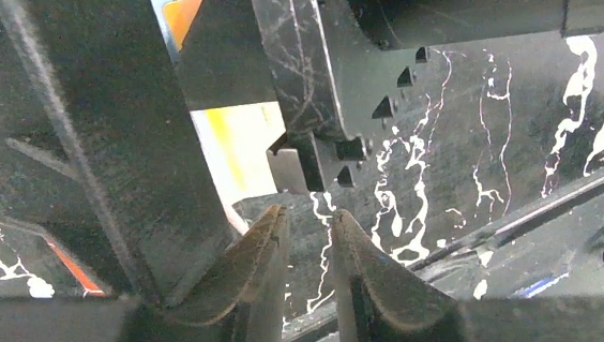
[INFO] camera-nearest of point (x=85, y=48) and point (x=396, y=87): point (x=85, y=48)
[INFO] which farther point (x=271, y=0) or point (x=17, y=220): point (x=17, y=220)
[INFO] point (x=268, y=201) distance from viewpoint: 23.0 cm
[INFO] front-most of point (x=578, y=233), point (x=163, y=191): point (x=163, y=191)
